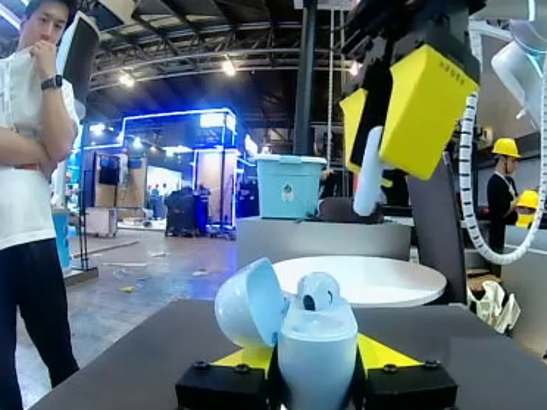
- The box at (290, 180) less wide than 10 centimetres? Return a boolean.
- false
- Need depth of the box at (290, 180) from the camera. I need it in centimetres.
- Along the camera's viewing axis, the box at (290, 180) is 148 centimetres out.
